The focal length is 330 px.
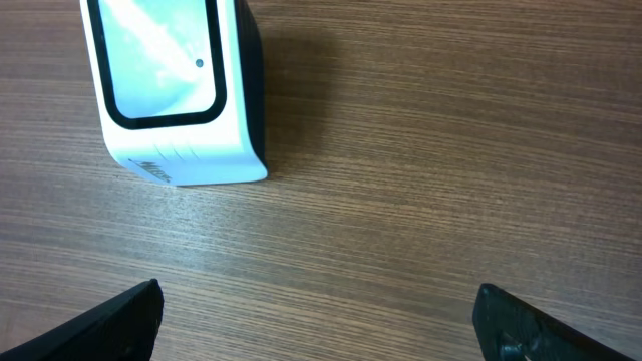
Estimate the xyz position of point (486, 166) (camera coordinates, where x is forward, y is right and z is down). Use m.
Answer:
(0.210, 0.109, -0.008)

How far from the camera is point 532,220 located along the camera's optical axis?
20.1cm

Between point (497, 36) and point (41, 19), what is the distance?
1.237ft

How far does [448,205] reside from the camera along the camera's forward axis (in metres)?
0.21

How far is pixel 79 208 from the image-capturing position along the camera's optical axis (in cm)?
25.0

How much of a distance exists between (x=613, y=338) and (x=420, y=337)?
10.6 cm

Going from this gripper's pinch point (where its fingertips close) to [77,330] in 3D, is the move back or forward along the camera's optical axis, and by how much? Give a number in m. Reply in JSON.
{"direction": "back", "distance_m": 0.031}

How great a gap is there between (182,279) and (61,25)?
0.813 feet

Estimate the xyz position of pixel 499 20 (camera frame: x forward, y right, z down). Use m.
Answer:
(0.224, 0.126, -0.111)

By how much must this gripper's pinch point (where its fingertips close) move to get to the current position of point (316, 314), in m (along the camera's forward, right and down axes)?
(0.116, -0.001, 0.053)

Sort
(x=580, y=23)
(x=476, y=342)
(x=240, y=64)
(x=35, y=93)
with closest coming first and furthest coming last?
(x=240, y=64) < (x=476, y=342) < (x=580, y=23) < (x=35, y=93)

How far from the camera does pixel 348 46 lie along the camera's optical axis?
238 mm

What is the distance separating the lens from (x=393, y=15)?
23.7 centimetres

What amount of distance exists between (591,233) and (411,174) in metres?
0.11

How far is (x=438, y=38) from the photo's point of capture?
0.23 metres

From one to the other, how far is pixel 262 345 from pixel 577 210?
8.52 inches

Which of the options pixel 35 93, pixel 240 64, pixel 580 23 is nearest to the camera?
pixel 240 64

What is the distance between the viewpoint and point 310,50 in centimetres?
24.2

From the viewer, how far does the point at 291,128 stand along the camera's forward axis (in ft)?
0.77

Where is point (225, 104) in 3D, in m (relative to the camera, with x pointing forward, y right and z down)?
(0.168, -0.048, -0.039)

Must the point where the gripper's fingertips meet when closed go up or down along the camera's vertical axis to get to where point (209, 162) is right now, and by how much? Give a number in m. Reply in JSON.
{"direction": "up", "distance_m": 0.045}

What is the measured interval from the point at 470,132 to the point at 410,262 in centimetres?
9.4

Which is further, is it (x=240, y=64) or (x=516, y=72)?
(x=516, y=72)

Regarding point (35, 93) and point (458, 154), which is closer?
point (458, 154)

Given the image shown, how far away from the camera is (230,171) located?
0.683 ft

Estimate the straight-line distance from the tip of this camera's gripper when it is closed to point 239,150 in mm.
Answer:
107
